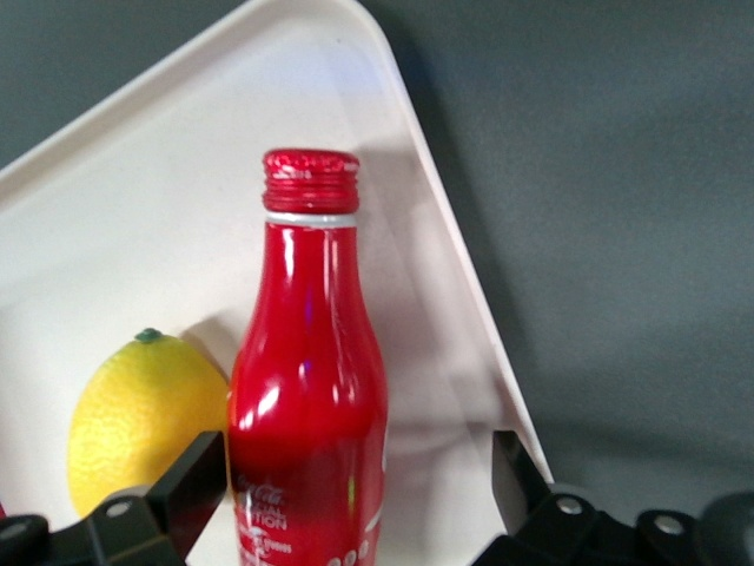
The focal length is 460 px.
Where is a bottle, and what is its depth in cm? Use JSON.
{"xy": [308, 401], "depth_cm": 12.4}
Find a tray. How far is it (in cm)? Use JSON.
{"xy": [132, 215], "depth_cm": 18.6}
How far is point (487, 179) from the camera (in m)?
0.148
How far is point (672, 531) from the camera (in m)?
0.086
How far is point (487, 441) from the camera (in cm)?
16.1
